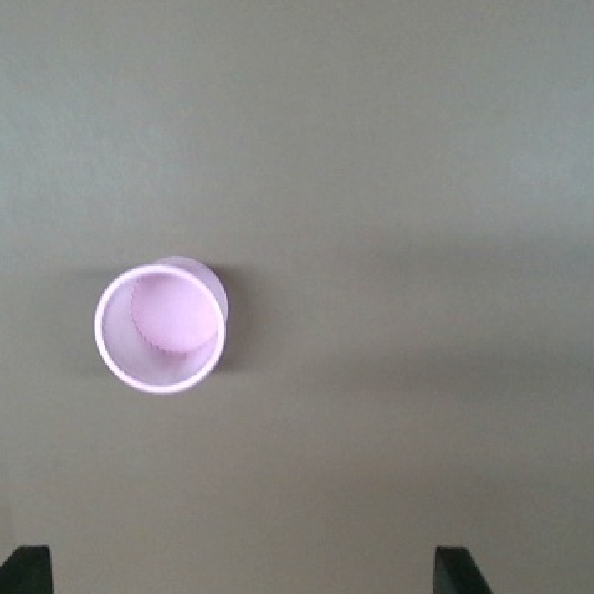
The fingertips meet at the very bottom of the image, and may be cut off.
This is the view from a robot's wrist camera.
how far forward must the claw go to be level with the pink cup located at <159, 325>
38.1 cm.
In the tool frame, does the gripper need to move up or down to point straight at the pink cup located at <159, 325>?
Up.
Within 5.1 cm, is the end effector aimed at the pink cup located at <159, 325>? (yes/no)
No.
